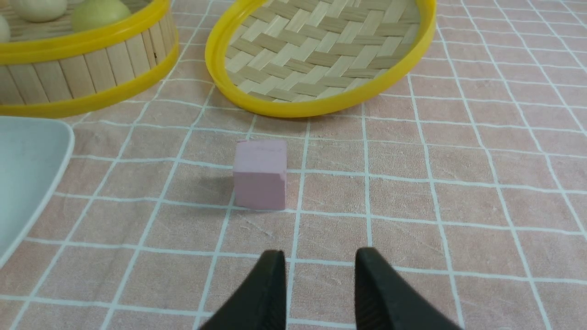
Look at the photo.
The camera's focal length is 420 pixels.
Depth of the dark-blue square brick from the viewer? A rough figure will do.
This image doesn't seem to have a dark-blue square brick in it.
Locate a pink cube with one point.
261,174
